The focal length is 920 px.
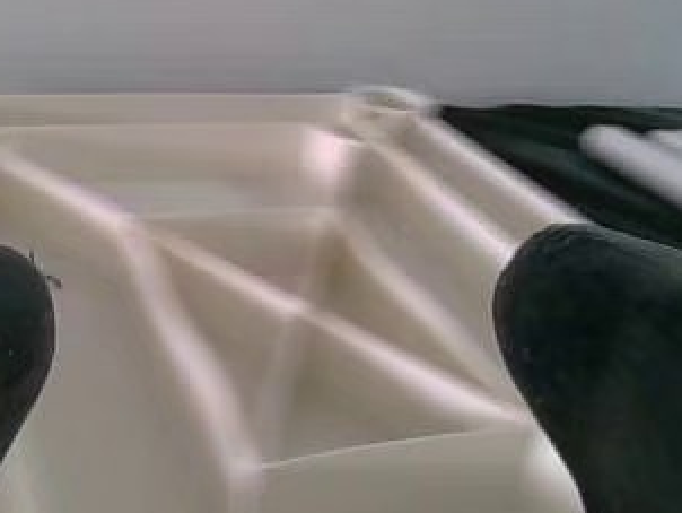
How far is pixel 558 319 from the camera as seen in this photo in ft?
0.307

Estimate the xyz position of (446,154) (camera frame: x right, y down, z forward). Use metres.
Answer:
(0.059, -0.059, 0.541)

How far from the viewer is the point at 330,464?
29.3cm

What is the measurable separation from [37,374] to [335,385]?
24.7cm

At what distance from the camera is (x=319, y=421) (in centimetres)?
31.9

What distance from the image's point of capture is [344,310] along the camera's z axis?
40.4cm

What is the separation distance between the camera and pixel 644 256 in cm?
8.9

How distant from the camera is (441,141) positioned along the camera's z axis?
551 millimetres

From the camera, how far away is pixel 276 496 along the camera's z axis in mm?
279

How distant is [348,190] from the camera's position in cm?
52.3

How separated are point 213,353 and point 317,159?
0.229 meters

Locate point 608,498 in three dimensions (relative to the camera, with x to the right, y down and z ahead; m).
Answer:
(0.023, 0.021, 0.084)

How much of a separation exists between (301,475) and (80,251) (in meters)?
0.162

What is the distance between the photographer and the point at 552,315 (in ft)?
0.312

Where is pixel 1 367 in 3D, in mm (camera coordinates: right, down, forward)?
(-32, 11, 84)
